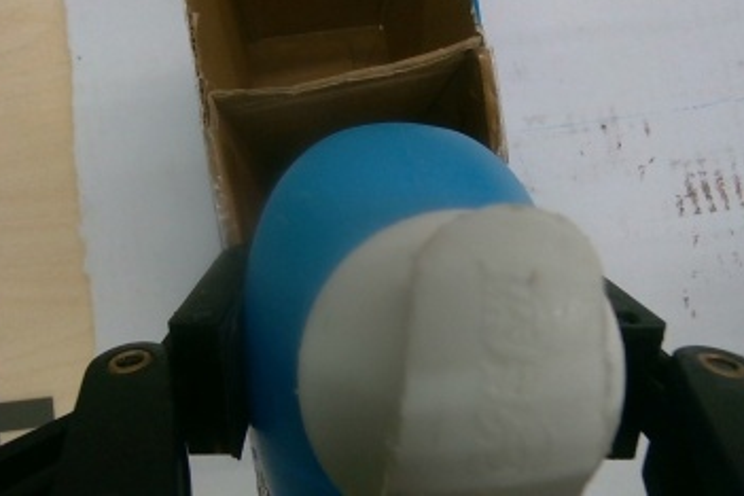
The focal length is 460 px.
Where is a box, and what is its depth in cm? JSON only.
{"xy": [333, 58], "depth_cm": 31.7}
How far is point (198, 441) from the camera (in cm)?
7.5
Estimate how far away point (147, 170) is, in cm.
32.0
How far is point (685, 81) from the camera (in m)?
0.328
